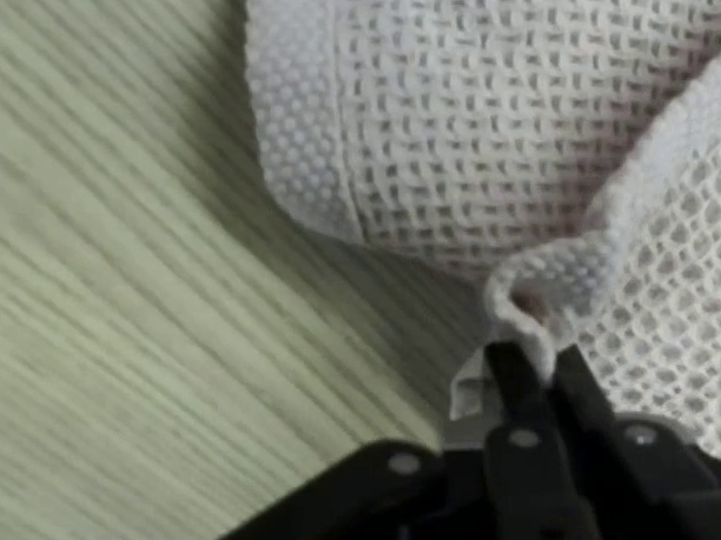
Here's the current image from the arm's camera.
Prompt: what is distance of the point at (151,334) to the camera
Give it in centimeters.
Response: 17.3 cm.

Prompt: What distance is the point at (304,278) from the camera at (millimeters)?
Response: 186 mm.

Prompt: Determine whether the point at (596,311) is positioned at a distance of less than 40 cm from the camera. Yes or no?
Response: Yes.

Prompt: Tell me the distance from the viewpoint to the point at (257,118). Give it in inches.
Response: 6.4 in.

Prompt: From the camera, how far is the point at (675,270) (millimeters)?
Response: 184 mm.

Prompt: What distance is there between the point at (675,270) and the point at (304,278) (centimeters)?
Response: 8.0 cm.

